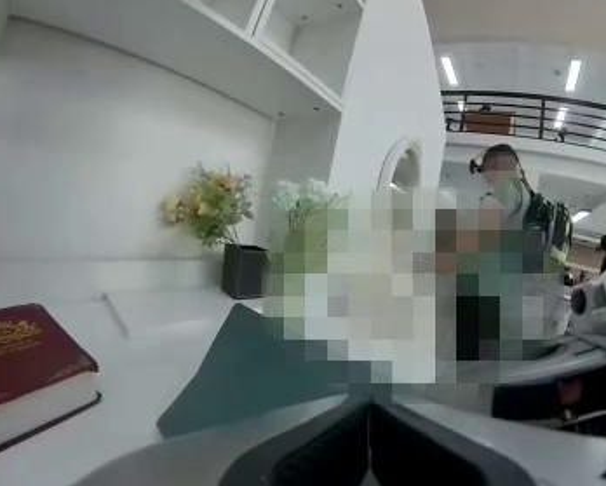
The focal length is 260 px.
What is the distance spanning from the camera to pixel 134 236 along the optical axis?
1.875ft

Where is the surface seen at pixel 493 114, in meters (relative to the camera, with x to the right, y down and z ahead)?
(3.109, -2.323, 3.510)

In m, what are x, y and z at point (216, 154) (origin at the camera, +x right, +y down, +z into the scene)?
(-0.227, -0.229, 0.681)

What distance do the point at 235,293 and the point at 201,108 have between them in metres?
0.454

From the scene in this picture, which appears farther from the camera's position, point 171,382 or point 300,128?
point 300,128

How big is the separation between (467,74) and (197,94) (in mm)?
5646

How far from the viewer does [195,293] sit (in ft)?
2.054

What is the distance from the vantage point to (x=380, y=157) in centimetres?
131.4

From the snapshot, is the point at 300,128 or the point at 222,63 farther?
the point at 300,128

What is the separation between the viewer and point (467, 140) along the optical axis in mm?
3722

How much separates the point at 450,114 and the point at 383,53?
3956mm

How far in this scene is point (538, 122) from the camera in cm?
297.4

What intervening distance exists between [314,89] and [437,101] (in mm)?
1870

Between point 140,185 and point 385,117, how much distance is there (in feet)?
3.852

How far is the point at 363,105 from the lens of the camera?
3.615ft

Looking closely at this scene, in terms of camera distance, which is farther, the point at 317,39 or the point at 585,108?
the point at 585,108

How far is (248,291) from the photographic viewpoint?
64.3 centimetres

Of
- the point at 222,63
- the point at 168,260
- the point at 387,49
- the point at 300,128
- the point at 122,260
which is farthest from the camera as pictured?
the point at 387,49

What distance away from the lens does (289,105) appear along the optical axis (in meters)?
0.653

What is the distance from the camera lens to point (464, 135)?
3.761 meters

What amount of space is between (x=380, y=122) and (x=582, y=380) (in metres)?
1.381

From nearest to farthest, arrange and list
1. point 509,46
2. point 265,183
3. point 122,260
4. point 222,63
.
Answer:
point 222,63 < point 122,260 < point 265,183 < point 509,46

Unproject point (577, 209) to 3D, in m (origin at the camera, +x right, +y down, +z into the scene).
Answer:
(4.871, -0.742, 3.147)
